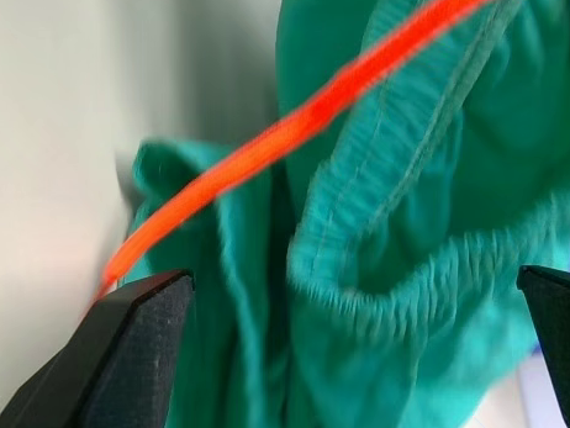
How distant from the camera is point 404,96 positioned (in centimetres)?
10.2

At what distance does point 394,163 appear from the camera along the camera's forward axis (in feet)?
0.349

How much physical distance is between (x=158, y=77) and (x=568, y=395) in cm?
14.1

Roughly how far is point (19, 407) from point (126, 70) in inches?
4.30

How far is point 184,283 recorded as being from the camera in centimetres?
9.8

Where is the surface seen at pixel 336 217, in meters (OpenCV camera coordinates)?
(0.011, 0.001, 0.107)

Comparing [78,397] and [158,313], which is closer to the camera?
[78,397]

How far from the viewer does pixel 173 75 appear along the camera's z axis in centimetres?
16.6

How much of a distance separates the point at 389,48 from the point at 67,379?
78mm

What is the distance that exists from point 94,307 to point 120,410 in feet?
0.060

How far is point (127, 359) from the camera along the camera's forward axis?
7.1 cm

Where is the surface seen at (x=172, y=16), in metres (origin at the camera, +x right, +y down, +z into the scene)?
(-0.038, -0.068, 0.173)

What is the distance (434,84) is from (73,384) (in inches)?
3.30

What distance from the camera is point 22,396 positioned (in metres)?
0.064

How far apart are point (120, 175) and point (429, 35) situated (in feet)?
0.281

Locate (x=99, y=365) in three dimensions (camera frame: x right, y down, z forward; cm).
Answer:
(-2.5, 2.0, 6.6)

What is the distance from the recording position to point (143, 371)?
0.077 meters

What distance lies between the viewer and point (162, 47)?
0.166 metres

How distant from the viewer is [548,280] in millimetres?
92
